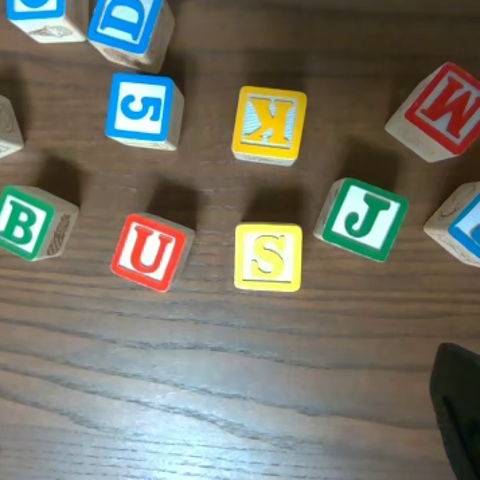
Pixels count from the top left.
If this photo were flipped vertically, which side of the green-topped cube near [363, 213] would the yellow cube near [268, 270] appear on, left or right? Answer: left
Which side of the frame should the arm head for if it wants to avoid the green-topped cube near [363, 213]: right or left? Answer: left
